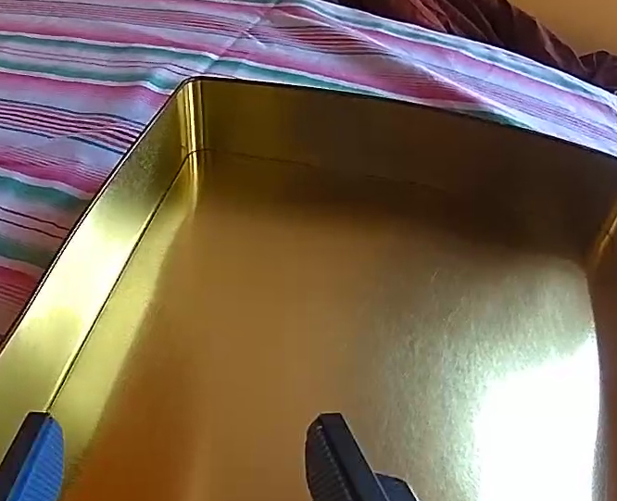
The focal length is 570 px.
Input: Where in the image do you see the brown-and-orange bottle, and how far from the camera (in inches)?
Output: no brown-and-orange bottle in this image
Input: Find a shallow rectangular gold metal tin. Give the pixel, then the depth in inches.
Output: (48, 312), 8 inches
